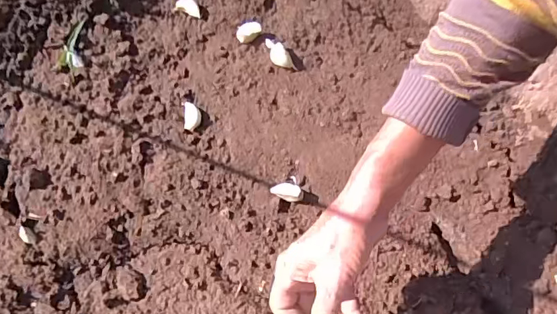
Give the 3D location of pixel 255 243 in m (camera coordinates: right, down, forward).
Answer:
(-0.026, 0.098, 0.541)

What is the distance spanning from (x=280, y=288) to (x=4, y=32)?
461 millimetres

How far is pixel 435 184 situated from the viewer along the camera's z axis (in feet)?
1.822

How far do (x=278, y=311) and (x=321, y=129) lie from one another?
0.250 m

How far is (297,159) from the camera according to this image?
1.892ft

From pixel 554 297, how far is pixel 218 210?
1.261 feet

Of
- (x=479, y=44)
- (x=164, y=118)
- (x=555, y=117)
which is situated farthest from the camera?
(x=164, y=118)

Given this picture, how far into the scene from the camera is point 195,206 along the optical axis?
559 mm

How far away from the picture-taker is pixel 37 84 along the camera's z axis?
23.72 inches

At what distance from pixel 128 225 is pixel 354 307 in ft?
0.928

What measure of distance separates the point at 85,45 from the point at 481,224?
523 millimetres

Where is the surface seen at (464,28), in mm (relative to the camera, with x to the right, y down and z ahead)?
(135, -93, 357)

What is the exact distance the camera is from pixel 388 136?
1.216 ft

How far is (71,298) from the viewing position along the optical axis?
1.778 ft

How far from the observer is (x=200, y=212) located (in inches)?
21.89

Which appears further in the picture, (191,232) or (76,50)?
(76,50)

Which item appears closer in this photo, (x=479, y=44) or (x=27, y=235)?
(x=479, y=44)

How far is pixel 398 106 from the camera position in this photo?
37.4 centimetres

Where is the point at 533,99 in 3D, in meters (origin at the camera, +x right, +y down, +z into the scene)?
(0.282, -0.063, 0.537)

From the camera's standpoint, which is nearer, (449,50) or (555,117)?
(449,50)

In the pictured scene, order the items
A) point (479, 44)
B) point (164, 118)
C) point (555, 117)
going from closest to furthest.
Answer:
point (479, 44) < point (555, 117) < point (164, 118)

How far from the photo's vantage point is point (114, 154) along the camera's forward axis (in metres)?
0.580

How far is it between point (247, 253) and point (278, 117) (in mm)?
170
